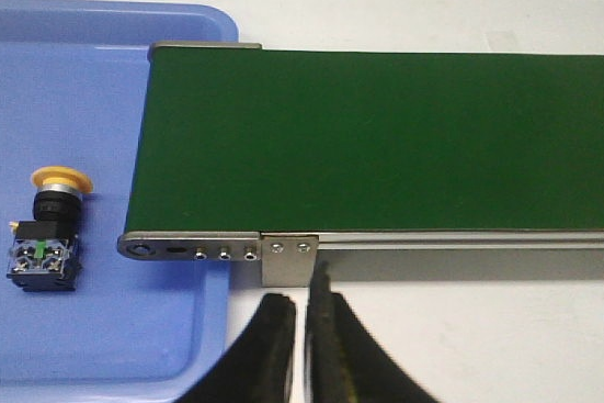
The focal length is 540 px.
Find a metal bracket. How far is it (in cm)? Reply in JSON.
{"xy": [288, 255], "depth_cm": 32.4}
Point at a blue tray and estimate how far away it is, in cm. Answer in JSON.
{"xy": [49, 73], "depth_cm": 45.1}
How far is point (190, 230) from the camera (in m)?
0.305
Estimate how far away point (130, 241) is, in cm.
30.1
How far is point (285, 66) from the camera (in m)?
0.380
